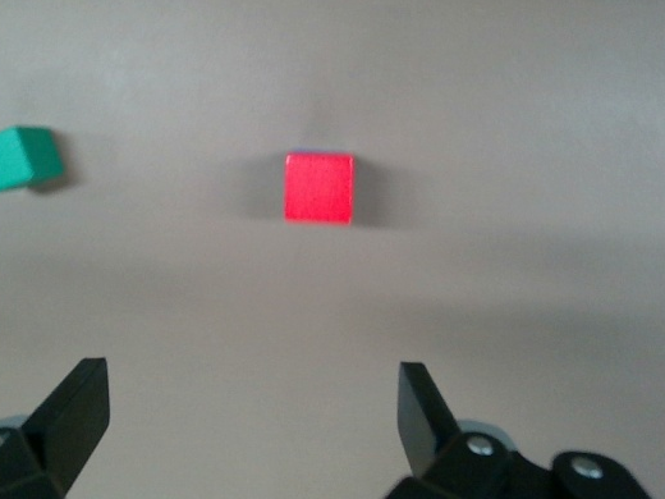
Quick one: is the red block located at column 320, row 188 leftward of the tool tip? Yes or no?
No
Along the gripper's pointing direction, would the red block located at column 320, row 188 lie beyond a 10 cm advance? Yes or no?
Yes
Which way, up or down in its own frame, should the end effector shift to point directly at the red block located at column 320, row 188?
Up
